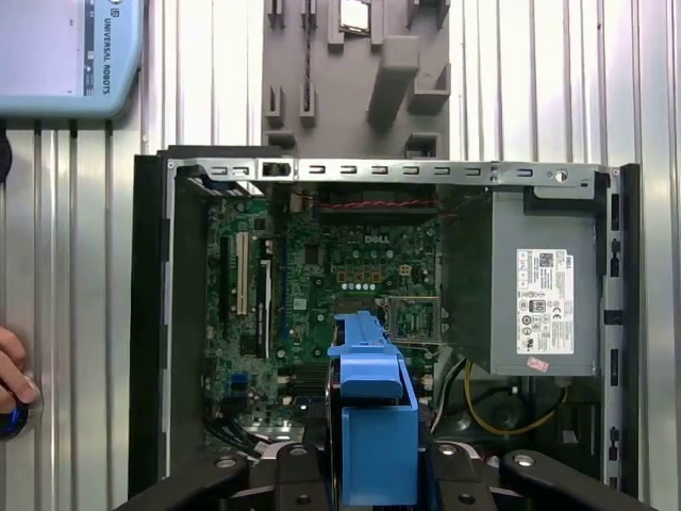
- the camera and the power supply located at (x=538, y=281) more than 6 in apart? Format: JSON
- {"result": true}
- Please tell me the depth of the spot at pixel (x=334, y=208) as seen from the camera. (in inches) Roughly is fine. Format: JSON
- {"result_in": 12}
- In this picture, how far from the camera is the spot at pixel (x=655, y=103)? (in inches) Roughly is fine. Format: JSON
- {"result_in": 19}
- Of the spot at pixel (x=292, y=214) and the spot at pixel (x=560, y=202), which sits deeper in the scene? Format: JSON
- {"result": "spot at pixel (x=292, y=214)"}
- How far off is the spot at pixel (x=237, y=73) from whoever took this picture? (in inches) Roughly is fine. Format: JSON
- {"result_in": 19}
- i need the depth for the spot at pixel (x=417, y=32)
(in inches) Roughly is fine. Format: JSON
- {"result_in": 18}
- Let me know the depth of the spot at pixel (x=95, y=350). (in inches) Roughly is fine. Format: JSON
- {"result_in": 18}
